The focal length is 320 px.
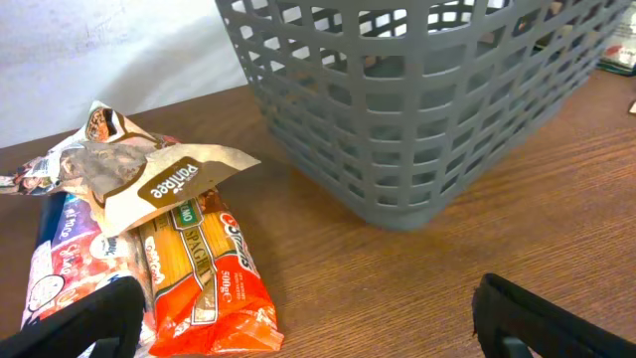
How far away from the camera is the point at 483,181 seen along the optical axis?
0.333m

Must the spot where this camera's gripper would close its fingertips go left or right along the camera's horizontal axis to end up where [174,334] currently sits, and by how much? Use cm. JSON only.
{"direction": "left", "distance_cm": 9.2}

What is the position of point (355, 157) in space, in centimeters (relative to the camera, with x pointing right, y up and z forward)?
(2.6, 1.7, 24.0)

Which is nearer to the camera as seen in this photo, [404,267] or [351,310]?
[351,310]

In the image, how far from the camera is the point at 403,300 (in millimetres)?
249

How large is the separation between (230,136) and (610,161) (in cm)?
45.2

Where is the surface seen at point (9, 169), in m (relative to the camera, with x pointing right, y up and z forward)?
(-0.462, 0.016, 0.476)

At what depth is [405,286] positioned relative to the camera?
258 millimetres

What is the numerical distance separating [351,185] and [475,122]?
11.4cm

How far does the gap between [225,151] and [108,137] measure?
158 millimetres

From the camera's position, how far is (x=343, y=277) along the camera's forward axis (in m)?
0.271

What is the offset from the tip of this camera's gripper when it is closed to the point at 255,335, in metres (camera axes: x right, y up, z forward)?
(-0.044, -0.076, 0.131)

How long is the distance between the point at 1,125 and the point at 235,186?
0.451 m

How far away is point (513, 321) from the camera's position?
0.259 feet

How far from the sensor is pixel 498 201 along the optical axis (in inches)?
12.24

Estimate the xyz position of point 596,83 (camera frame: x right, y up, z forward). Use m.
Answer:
(0.387, 0.136, 0.447)

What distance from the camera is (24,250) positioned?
34.2 centimetres

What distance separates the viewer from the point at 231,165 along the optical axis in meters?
0.314

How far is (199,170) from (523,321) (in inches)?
11.33

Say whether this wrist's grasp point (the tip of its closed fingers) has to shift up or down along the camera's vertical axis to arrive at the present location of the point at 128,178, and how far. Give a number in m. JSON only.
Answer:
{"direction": "up", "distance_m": 0.035}

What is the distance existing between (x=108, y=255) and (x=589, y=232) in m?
0.394

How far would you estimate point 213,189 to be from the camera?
1.069 feet

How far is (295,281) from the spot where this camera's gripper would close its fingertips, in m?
0.186

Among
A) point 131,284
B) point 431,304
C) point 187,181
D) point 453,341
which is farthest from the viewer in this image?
point 187,181

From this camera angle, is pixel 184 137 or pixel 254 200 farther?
pixel 184 137

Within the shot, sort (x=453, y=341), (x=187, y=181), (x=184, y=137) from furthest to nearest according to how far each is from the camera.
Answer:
1. (x=184, y=137)
2. (x=187, y=181)
3. (x=453, y=341)

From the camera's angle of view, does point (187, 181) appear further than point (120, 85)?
No
